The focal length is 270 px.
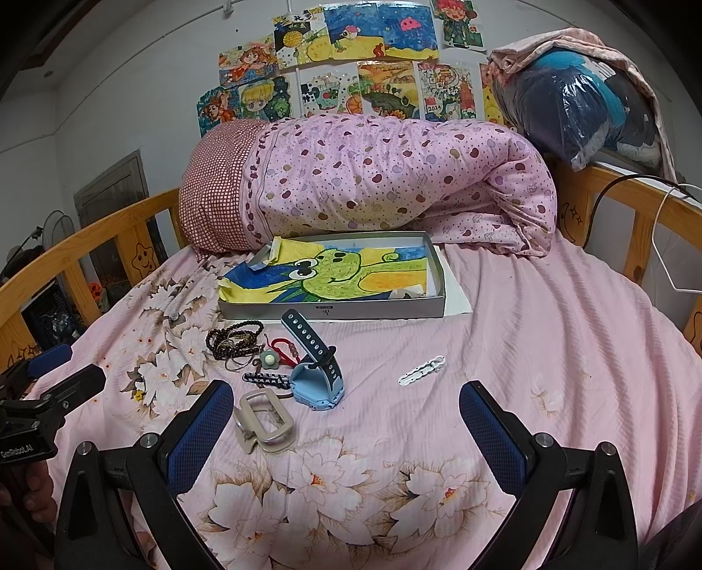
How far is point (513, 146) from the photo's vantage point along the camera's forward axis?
1.199ft

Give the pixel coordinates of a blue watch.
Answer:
(316, 373)

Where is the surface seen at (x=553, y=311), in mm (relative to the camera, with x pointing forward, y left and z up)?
(293, -286, -7)

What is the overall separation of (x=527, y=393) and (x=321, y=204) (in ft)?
1.529

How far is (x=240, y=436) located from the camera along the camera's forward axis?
22.4 cm

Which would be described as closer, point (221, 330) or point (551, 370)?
point (551, 370)

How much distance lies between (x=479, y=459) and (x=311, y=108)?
4.286 feet

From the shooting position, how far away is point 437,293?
395 millimetres

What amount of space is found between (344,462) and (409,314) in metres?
0.213

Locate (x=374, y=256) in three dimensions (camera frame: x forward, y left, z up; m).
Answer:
(0.521, -0.057, 0.097)

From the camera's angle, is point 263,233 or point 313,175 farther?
point 263,233

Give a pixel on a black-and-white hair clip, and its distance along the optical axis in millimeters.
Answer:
[268,379], 284 millimeters

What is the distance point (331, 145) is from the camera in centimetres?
51.3

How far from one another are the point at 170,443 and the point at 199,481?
7.11 inches

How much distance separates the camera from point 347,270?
0.493 m

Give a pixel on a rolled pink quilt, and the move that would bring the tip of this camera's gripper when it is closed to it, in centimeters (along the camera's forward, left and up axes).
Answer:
(373, 176), offset (33.5, -5.1, 28.0)

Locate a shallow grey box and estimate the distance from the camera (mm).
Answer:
(334, 310), 365 mm

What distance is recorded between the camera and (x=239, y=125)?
2.051 ft

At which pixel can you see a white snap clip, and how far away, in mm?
(421,371), 275 mm

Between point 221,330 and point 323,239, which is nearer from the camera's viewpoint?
point 221,330

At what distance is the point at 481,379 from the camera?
242 millimetres

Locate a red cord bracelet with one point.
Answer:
(285, 349)

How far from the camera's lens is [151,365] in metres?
0.319
